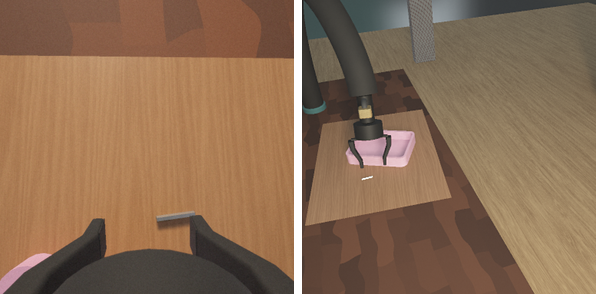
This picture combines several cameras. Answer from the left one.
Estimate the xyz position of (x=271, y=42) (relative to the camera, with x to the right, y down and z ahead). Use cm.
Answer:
(11.8, -9.9, 24.4)

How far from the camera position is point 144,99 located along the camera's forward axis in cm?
22.7

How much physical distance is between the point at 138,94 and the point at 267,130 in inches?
4.71

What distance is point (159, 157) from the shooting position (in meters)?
0.220

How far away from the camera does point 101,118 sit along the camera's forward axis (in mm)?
222

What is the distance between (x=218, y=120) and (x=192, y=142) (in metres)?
0.032

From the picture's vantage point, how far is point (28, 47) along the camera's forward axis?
0.747 ft

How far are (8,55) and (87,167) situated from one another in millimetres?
123

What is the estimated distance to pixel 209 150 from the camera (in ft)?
0.733

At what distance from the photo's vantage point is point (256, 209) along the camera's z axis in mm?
218

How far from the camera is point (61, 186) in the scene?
0.690ft

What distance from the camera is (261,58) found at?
24.0 cm

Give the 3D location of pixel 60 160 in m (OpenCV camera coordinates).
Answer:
(-0.072, 0.012, 0.214)

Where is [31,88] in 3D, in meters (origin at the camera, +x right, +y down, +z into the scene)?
(-0.100, -0.051, 0.222)

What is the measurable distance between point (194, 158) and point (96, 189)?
0.087m

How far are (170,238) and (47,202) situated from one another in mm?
105

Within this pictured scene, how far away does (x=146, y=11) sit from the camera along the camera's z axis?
241 millimetres
